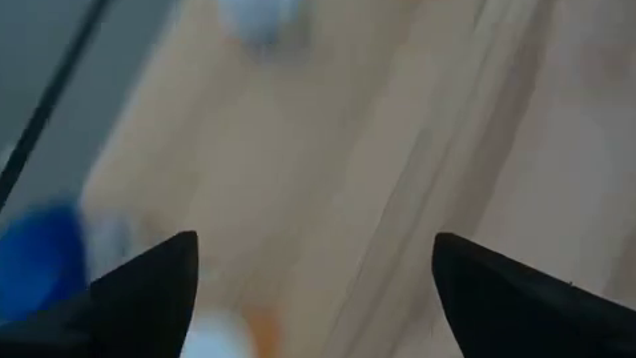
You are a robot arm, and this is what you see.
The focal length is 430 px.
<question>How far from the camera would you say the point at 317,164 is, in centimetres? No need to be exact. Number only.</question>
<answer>27</answer>
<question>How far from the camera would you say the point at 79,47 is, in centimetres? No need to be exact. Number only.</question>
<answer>149</answer>
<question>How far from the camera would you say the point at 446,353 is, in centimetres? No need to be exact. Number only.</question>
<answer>38</answer>
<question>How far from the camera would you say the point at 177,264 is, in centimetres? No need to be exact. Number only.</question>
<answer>8</answer>
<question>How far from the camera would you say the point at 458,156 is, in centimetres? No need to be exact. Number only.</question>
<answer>41</answer>
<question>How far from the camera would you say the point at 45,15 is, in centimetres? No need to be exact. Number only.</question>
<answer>154</answer>
